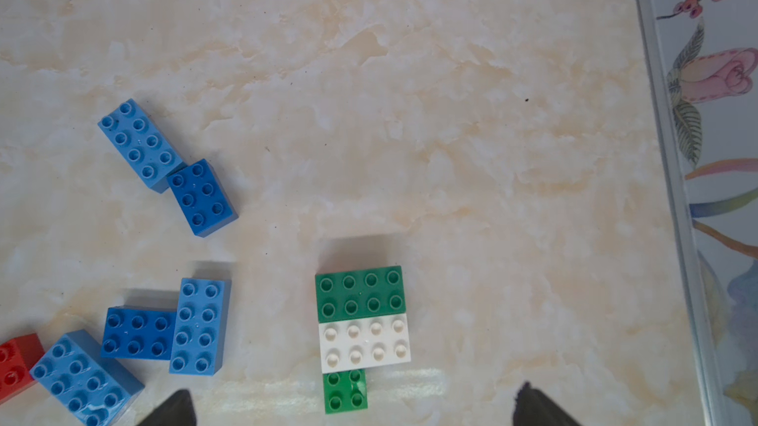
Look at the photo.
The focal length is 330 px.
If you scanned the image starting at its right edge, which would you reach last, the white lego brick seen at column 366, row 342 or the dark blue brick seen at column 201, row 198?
The dark blue brick.

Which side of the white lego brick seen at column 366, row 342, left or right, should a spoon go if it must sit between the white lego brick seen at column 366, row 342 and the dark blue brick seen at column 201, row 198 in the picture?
Left.

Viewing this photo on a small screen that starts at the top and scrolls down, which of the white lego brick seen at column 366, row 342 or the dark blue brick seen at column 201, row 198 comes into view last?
The white lego brick.

